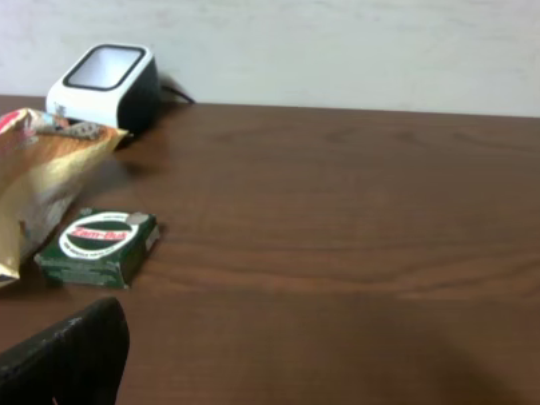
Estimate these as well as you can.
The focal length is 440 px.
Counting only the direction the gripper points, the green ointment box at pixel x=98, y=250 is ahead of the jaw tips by 7.5 inches.
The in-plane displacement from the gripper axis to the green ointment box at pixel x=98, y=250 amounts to 6.9 inches to the left and 4.3 inches down.
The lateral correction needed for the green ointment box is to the left.
